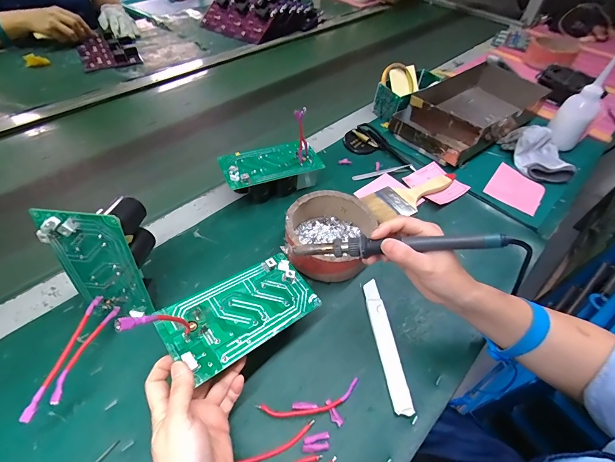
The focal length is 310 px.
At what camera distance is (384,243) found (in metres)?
0.285

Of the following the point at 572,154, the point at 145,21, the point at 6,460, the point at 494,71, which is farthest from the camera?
the point at 145,21

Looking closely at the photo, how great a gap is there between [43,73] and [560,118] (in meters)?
1.217

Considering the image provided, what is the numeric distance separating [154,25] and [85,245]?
0.966 metres

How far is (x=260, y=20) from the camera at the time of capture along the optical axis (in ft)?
2.973

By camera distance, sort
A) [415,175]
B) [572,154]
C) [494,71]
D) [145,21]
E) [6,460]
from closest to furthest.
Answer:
1. [6,460]
2. [415,175]
3. [572,154]
4. [494,71]
5. [145,21]

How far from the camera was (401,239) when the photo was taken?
0.298 metres

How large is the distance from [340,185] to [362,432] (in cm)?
37.0

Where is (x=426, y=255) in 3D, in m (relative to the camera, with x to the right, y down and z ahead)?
(0.110, 0.022, 0.289)

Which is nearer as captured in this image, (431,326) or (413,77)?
(431,326)

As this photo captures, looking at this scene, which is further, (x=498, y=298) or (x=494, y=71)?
(x=494, y=71)

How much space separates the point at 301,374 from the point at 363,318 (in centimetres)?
10.0

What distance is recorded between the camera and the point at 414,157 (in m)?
0.593

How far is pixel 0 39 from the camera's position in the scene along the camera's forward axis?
794mm

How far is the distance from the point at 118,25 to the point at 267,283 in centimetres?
97.1

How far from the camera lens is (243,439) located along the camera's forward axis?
0.987 feet

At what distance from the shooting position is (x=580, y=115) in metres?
0.631

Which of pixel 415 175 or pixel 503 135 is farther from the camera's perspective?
pixel 503 135

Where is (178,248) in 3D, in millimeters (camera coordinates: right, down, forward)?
(-183, 24, 441)

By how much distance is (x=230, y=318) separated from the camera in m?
0.311

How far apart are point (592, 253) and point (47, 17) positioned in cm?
188.1

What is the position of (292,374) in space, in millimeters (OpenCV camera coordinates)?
(-17, 158, 347)

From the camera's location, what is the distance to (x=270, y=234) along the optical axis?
0.468 m
